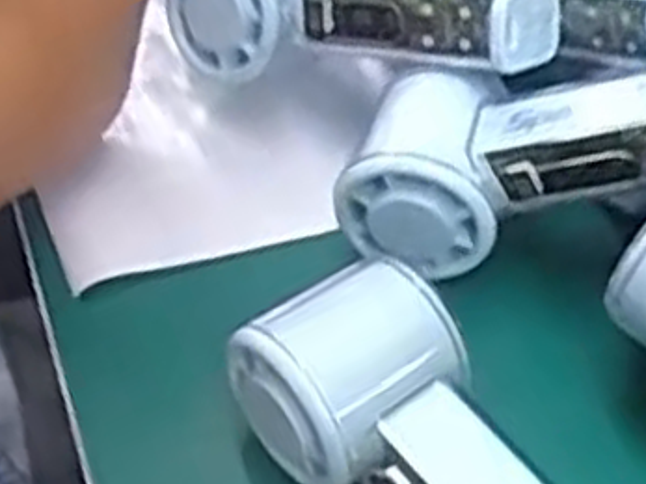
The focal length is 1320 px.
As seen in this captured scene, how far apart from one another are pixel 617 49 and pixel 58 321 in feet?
0.73

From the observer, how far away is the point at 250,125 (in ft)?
1.81

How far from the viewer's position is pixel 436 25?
1.553ft

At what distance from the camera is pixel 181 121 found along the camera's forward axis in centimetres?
54.4

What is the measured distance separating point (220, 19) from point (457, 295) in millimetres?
144

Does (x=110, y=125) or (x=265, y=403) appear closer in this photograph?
(x=265, y=403)

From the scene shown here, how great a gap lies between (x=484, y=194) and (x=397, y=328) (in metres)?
0.07

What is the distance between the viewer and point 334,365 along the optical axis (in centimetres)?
41.0

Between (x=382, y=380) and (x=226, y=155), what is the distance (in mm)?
172

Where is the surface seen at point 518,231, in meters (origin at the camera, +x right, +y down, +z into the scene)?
(0.069, -0.004, 0.462)

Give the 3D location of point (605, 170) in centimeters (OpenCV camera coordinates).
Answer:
(9.5, -2.4, 44.1)

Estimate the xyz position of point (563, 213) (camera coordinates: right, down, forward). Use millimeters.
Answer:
(83, -10, 452)

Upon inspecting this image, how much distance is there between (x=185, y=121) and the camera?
54.4 cm

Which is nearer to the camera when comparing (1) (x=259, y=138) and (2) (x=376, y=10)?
(2) (x=376, y=10)

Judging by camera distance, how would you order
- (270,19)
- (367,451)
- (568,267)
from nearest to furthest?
(367,451), (568,267), (270,19)

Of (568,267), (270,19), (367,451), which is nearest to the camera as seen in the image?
(367,451)

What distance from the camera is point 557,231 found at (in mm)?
455

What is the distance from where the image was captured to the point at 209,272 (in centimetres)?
48.4

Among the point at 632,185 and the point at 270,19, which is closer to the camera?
the point at 632,185

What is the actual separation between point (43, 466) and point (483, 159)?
1.046ft

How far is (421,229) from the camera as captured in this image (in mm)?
462

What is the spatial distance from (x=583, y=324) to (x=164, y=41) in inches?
8.77

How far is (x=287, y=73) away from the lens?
542mm
